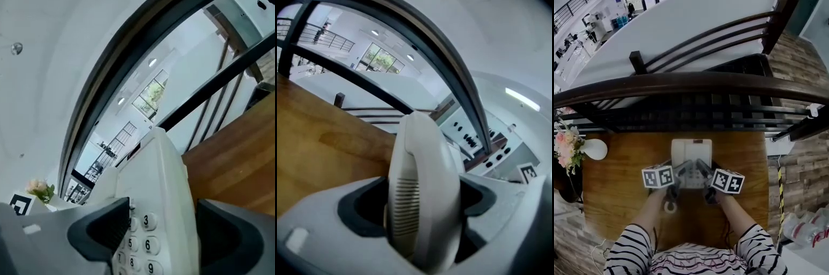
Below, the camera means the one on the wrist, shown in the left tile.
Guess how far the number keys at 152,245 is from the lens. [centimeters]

I'd estimate 5cm.

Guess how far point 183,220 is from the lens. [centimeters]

I'd estimate 6cm.

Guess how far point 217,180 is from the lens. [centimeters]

I'd estimate 15cm.

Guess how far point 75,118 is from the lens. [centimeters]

I'd estimate 43cm.

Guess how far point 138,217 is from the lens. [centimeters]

I'd estimate 8cm.

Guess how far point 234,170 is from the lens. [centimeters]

I'd estimate 13cm.

